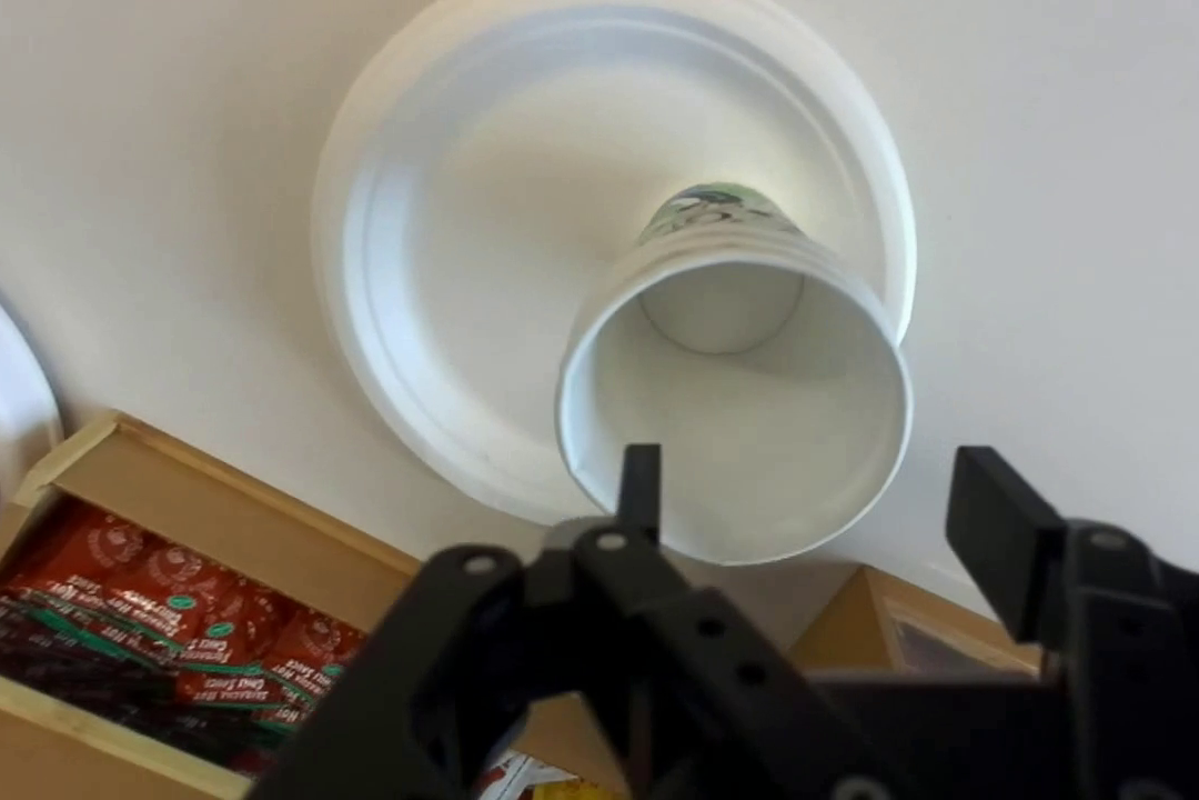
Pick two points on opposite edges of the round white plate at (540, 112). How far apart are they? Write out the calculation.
Physical span ≈ 22.4 cm
Edges: (344, 353), (850, 70)
Span in the image = √((850 - 344)² + (353 - 70)²) = 580 px
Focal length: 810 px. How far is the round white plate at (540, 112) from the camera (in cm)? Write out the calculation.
Depth = focal length × physical span / span in the image = 810 × 22.4 / 580 = 31.3 cm
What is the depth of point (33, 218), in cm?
32.2
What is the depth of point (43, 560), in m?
0.323
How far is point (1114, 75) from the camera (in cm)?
28.2
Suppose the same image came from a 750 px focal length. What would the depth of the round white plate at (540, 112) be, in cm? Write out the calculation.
Depth = focal length × physical span / span in the image = 750 × 22.4 / 580 = 29.0 cm
